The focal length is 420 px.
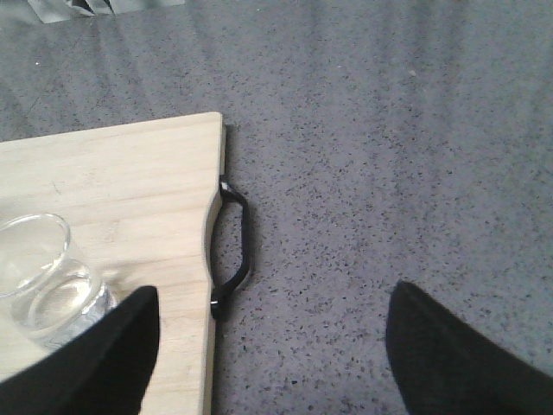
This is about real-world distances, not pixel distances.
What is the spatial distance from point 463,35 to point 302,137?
0.743 feet

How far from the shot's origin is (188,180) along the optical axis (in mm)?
310

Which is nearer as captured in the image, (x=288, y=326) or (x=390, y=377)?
(x=390, y=377)

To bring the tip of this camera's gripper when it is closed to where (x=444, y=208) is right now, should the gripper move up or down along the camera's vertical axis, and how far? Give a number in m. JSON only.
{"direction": "up", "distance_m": 0.025}

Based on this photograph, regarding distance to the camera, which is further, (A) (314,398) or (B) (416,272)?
(B) (416,272)

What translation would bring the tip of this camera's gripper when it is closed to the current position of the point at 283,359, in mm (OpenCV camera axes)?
(2, 53, 108)

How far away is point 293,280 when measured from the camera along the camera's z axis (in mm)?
259

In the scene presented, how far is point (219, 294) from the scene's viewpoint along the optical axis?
24.1 centimetres

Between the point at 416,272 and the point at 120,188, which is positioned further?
the point at 120,188

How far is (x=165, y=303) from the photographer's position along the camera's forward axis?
237mm

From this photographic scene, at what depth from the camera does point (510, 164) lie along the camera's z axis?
11.97 inches

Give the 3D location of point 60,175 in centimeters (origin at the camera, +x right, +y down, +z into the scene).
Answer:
(-17.3, -1.8, 33.6)

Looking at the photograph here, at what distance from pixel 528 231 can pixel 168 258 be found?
0.22m

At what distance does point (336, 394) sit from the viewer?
210mm

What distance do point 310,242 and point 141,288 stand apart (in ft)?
0.58

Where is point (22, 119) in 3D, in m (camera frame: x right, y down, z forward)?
(-0.268, -0.082, 0.445)

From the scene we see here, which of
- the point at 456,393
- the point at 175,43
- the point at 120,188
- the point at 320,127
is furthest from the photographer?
the point at 175,43

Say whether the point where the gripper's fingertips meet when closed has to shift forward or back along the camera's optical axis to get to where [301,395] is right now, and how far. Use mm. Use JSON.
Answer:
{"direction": "forward", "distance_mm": 94}

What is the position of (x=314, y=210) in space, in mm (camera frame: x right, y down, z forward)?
(24, 9, 298)

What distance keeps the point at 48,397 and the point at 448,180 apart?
0.939 ft

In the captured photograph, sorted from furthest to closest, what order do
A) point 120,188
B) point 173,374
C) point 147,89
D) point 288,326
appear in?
point 147,89, point 120,188, point 288,326, point 173,374

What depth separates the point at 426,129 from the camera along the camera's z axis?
1.133 feet

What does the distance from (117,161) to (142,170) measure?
2.8 cm

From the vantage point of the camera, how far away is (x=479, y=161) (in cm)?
31.1

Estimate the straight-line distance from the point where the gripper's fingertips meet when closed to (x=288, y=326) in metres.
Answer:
0.13

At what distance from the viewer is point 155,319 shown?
11.1 cm

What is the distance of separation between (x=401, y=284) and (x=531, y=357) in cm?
14.4
